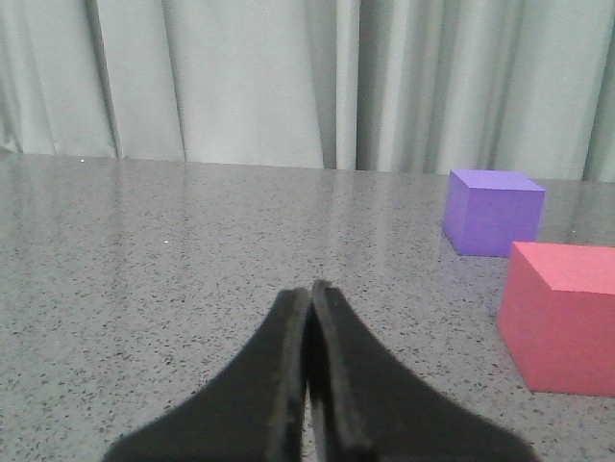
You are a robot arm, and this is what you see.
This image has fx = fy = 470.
Question: Check whether the purple block near x=491, y=211 measures more than 20 cm from side to side.
A: No
B: Yes
Answer: A

